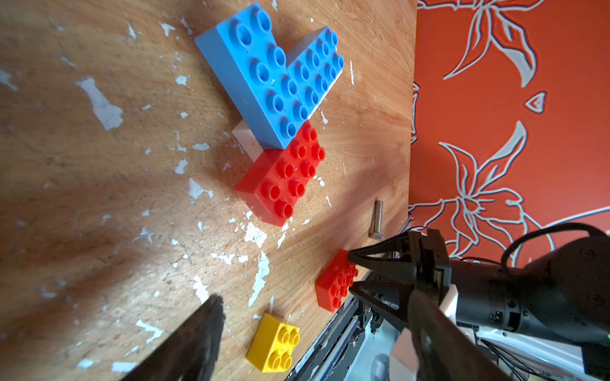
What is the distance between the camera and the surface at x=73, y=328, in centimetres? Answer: 8.8
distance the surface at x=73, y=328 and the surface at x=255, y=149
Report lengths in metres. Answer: 0.114
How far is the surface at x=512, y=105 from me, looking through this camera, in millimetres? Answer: 497
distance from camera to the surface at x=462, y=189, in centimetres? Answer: 57.8
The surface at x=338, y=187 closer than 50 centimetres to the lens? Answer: yes
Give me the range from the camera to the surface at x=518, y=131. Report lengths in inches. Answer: 19.6
